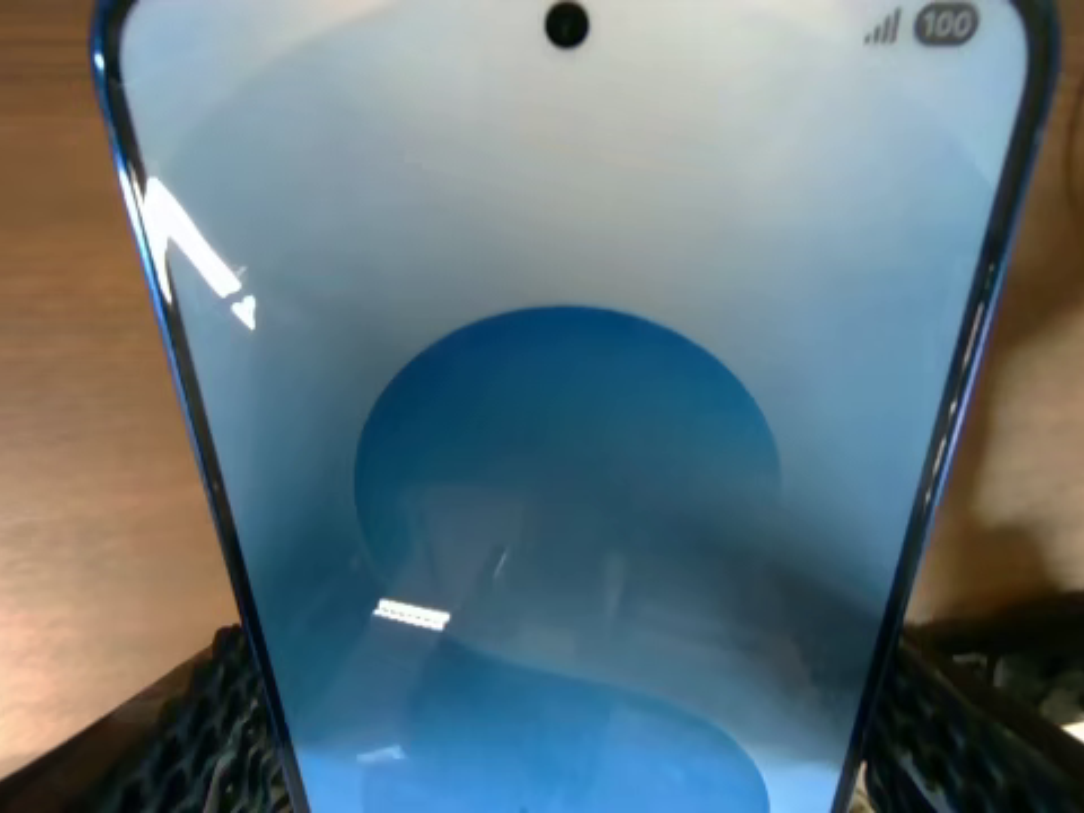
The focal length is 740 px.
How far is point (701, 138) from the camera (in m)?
0.063
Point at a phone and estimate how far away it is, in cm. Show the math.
Pixel: (577, 247)
Edge pixels: (184, 406), (960, 406)
Size in pixels = 960 - 184 = 776 px
Actual size: about 7.7 cm
Depth = focal length * actual size / size in pixels = 740 * 7.7 / 776 = 7.3 cm
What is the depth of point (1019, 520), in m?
0.463
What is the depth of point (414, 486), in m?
0.078
